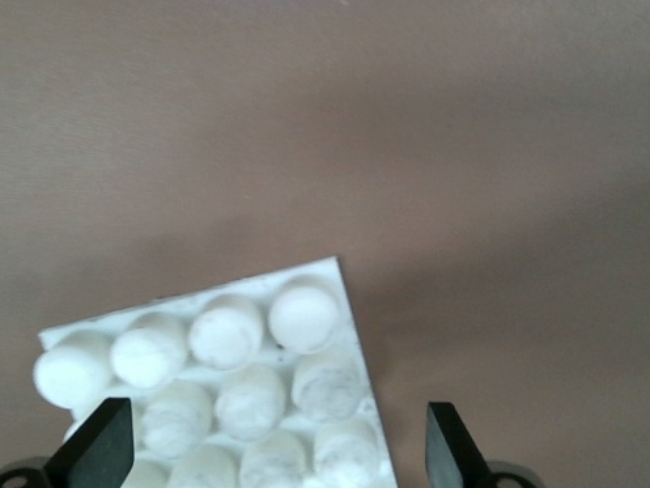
Operator: How far back from the lens is the surface at (428, 54)?
Robot: 18.8 cm
Operator: Less than 8.9 cm from the camera: is that where the surface at (105, 183) is? (Y/N)
Robot: N
Operator: Is the gap between the camera and the surface at (165, 164) smaller than 50 cm? (Y/N)
Robot: Y
Operator: How much distance separates the camera from the surface at (59, 179)?
Robot: 19.8 cm
Operator: dist the surface at (165, 164) to the surface at (428, 54)?
Robot: 11.0 cm
Operator: Depth to the surface at (262, 465), please.
Robot: 21.0 cm
